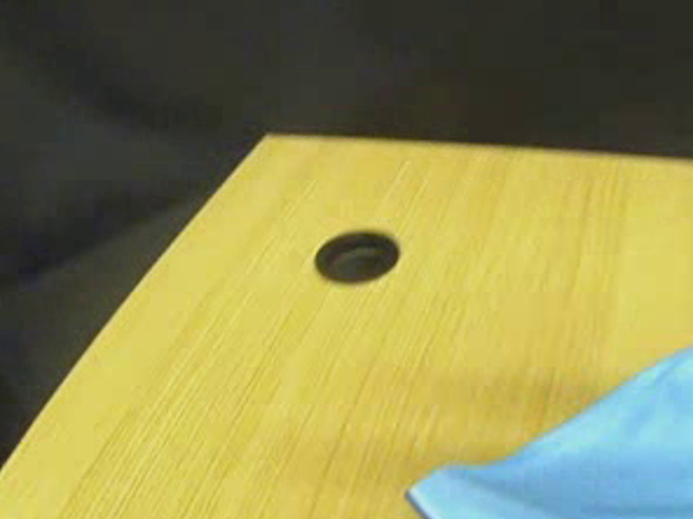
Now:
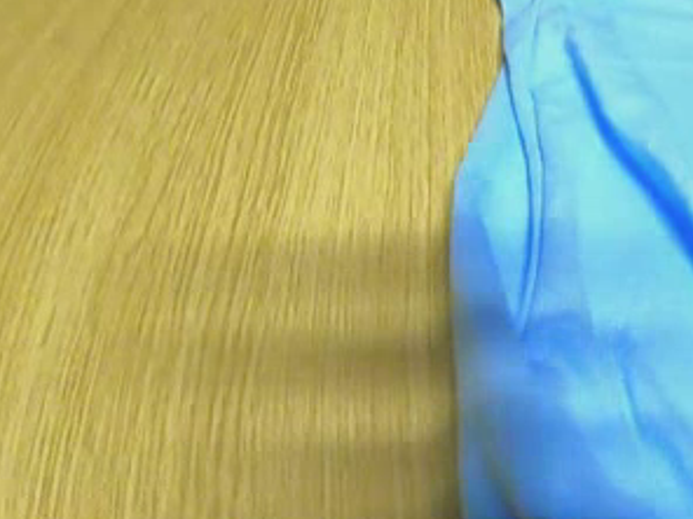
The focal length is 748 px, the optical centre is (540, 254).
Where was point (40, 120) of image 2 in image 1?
out of view
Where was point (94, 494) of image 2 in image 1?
out of view
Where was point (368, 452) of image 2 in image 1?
out of view
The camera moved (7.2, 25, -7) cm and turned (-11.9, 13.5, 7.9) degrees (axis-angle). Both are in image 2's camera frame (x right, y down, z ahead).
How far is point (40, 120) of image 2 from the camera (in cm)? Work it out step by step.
In image 1: out of view, so can't triangulate
Depth by eye ~ 31.1 cm
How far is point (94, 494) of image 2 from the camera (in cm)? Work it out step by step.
In image 1: out of view, so can't triangulate
Depth by eye ~ 19.6 cm
